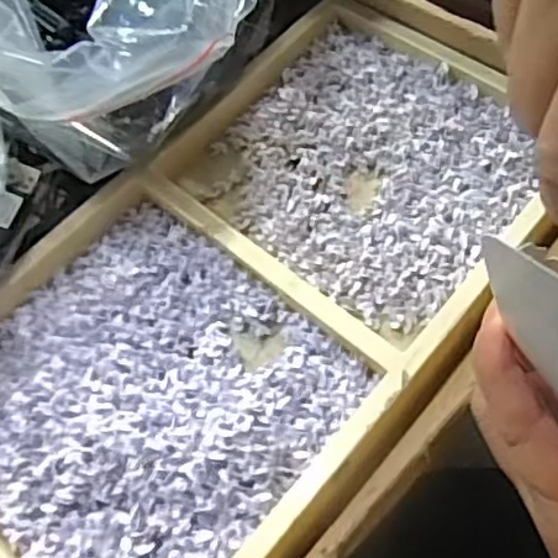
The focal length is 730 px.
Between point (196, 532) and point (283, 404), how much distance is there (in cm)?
5.8

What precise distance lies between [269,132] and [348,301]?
119mm

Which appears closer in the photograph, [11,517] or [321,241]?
[11,517]

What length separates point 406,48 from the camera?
404 mm

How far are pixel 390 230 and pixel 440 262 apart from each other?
0.030 m

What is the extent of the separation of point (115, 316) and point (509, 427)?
0.673ft

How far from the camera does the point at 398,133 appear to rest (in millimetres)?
385

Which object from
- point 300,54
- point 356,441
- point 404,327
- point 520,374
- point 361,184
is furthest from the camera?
point 300,54

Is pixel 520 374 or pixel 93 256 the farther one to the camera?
pixel 93 256

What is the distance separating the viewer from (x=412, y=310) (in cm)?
34.1

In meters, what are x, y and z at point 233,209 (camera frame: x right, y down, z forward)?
(-0.021, -0.039, 0.398)

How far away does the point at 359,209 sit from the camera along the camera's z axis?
0.374 metres

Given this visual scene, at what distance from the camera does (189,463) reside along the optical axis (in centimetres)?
31.6

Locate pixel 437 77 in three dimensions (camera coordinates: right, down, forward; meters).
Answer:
(0.089, -0.113, 0.389)

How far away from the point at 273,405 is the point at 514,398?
122 mm

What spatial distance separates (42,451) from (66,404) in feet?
0.066

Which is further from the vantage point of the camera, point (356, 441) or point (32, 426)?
point (32, 426)

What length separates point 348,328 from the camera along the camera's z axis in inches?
13.03

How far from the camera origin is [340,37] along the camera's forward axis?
17.03 inches

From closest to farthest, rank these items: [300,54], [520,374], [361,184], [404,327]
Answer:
[520,374]
[404,327]
[361,184]
[300,54]

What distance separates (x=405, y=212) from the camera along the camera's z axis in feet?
1.188

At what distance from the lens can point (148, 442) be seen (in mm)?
324

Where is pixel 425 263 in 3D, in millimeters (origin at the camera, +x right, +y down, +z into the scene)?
(71, -8, 346)
